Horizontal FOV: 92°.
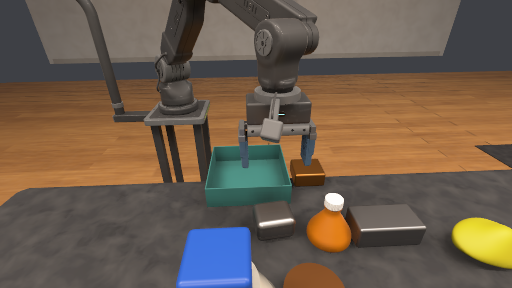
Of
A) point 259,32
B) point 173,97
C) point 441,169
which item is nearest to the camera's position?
point 259,32

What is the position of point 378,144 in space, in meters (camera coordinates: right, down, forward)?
(1.224, 0.005, 2.502)

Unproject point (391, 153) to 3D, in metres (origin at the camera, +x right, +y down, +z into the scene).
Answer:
(1.270, 0.089, 2.346)

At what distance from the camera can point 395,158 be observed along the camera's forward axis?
2.27 meters

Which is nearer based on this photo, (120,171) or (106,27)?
(120,171)

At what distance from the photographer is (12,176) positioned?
209.1 centimetres

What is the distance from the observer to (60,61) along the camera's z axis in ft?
21.09

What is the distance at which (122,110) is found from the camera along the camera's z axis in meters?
0.89

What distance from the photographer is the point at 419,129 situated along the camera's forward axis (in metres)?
2.79

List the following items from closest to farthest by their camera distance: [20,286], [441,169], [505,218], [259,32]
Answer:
[259,32] → [20,286] → [505,218] → [441,169]

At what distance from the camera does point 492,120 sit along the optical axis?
2987 mm

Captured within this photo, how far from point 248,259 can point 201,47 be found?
268.75 inches

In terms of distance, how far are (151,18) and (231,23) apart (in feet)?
6.33

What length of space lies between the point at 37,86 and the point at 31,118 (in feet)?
6.15

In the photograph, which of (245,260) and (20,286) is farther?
(20,286)

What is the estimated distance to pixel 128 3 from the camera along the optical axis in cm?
589.4

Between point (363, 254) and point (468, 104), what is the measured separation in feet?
13.56

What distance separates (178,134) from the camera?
2.75 metres

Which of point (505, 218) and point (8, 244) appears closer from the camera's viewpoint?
point (8, 244)

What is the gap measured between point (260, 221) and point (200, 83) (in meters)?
4.43

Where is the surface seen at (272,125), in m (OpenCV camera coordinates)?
(0.019, -0.021, 0.291)

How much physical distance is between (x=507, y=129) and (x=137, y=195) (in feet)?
12.33

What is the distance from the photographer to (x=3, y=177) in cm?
208.0
